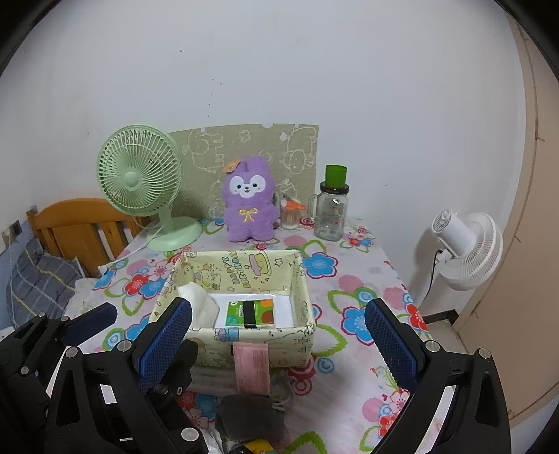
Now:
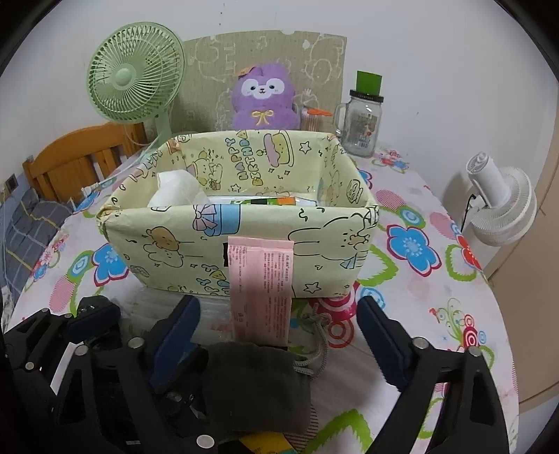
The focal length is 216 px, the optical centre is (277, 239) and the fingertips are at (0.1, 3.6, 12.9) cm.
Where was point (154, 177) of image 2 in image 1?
[175, 290]
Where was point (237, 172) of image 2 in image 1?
[231, 279]
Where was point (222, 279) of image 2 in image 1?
[228, 359]
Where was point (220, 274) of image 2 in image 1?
[228, 357]
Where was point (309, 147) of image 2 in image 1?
[281, 261]
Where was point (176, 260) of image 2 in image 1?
[201, 350]
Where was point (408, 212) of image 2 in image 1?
[364, 292]
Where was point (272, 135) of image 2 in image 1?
[254, 255]
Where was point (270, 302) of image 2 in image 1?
[258, 373]
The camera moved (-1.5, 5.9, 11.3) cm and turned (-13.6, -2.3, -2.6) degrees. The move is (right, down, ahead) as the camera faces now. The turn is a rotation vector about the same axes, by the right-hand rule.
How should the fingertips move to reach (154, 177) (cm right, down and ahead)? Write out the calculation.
In image 1: (175, 290)
Lens distortion: too large to triangulate
Estimated depth ≈ 18.2 cm
Right of the camera ≈ -12.3 cm
Down from the camera ≈ -6.1 cm
From the fingertips = (right, down, depth) - fingertips = (-12.3, -6.1, 18.2) - (0.1, 3.6, 12.9) = (-12.4, -9.7, 5.3) cm
Would closing now pinch that exact spot? no
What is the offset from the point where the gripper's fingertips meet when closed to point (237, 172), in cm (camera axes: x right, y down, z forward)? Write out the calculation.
In image 1: (231, 279)
Lens distortion: too large to triangulate
Estimated depth ≈ 24.7 cm
Right of the camera ≈ -4.8 cm
Down from the camera ≈ -8.0 cm
From the fingertips = (right, down, depth) - fingertips = (-4.8, -8.0, 24.7) - (0.1, 3.6, 12.9) = (-4.9, -11.6, 11.8) cm
Would closing now pinch that exact spot? no
